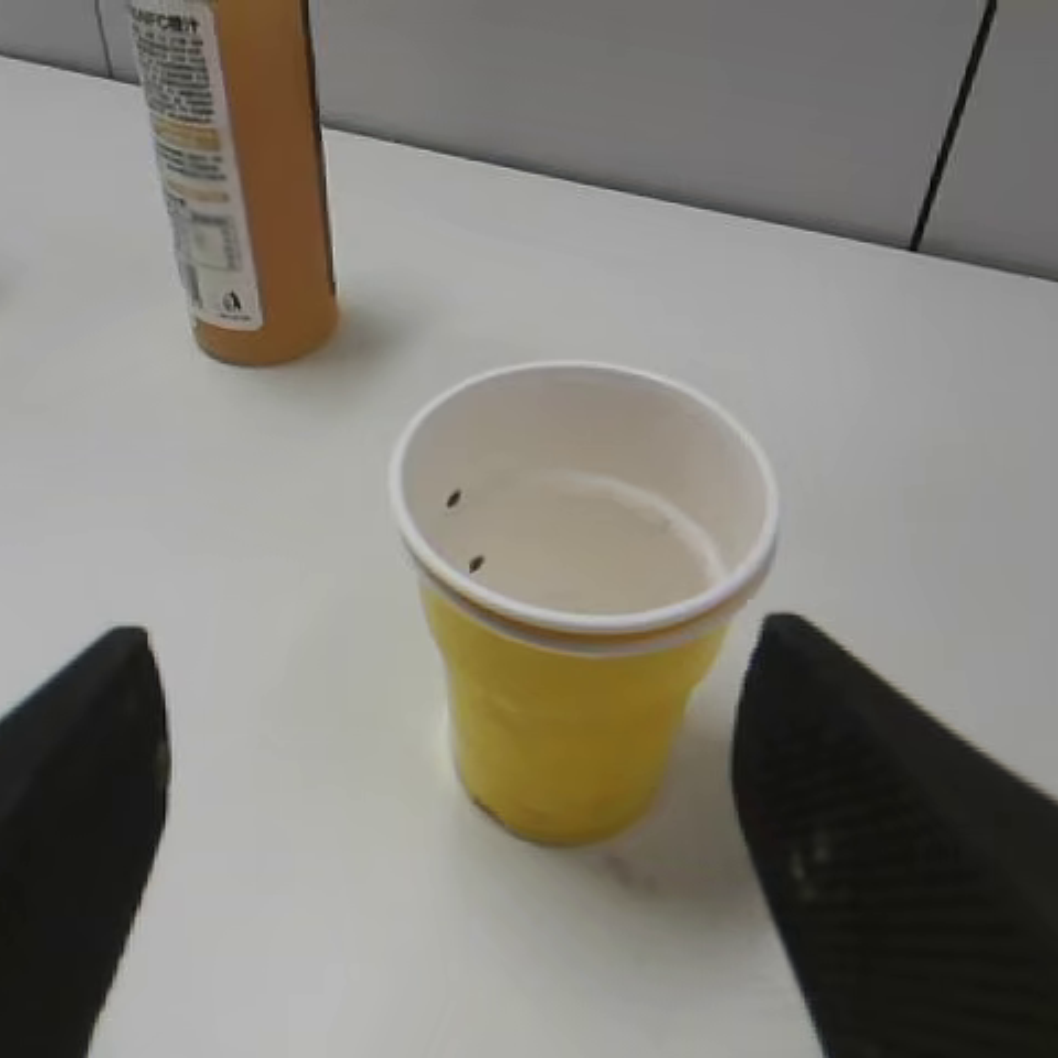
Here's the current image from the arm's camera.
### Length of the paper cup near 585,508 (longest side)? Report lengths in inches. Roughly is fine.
4 in

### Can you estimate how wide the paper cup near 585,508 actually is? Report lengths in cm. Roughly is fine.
6 cm

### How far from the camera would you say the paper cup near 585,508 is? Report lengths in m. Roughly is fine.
0.23 m

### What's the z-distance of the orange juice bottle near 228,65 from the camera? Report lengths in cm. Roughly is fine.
30 cm

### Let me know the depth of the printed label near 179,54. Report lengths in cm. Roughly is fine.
29 cm

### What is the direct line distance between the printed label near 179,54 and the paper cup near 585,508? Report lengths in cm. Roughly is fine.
17 cm

